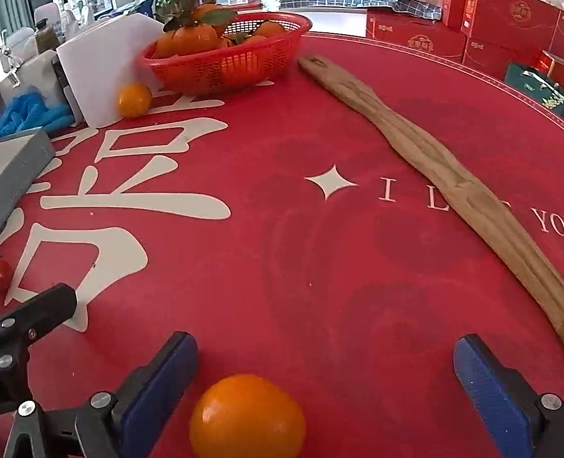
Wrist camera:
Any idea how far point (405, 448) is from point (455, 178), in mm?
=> 141
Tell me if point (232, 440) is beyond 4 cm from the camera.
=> Yep
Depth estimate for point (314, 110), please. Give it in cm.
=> 22.5
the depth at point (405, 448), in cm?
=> 8.2
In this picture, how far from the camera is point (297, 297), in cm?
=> 12.8
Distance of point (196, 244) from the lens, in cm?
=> 15.2
